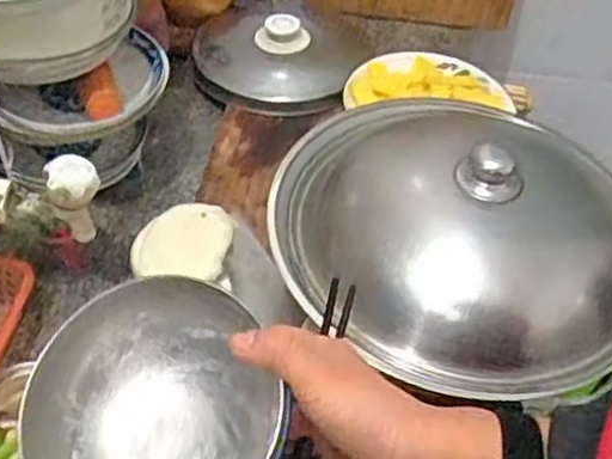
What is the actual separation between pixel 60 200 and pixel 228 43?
460 millimetres

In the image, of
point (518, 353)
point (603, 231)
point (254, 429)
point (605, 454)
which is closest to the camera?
point (605, 454)

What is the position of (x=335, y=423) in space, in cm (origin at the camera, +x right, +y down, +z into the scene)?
(1.5, 9.9, 40.7)

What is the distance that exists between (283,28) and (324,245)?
1.363 feet

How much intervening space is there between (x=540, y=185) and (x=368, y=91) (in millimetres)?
300

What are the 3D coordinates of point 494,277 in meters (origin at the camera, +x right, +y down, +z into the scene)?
(0.156, 0.040, 0.665)

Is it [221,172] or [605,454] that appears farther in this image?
[221,172]

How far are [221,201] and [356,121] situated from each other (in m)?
0.185

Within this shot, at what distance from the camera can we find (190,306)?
476mm

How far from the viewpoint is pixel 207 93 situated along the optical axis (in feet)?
3.280

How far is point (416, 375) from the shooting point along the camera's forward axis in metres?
0.617

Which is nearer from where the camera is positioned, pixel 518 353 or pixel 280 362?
pixel 280 362

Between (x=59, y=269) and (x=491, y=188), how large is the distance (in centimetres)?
44.4

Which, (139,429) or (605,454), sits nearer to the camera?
(605,454)

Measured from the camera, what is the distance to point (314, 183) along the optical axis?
2.441 ft

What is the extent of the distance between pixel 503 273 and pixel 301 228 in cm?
17.7

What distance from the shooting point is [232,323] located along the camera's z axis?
479 mm

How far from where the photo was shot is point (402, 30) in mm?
1189

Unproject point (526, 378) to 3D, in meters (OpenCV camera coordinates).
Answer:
(0.172, 0.116, 0.624)

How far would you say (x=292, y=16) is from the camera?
1.017 metres

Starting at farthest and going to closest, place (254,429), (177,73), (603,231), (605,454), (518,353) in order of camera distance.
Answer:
(177,73) → (603,231) → (518,353) → (254,429) → (605,454)

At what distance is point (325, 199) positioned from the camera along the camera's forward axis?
73.4cm

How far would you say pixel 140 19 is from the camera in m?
0.890
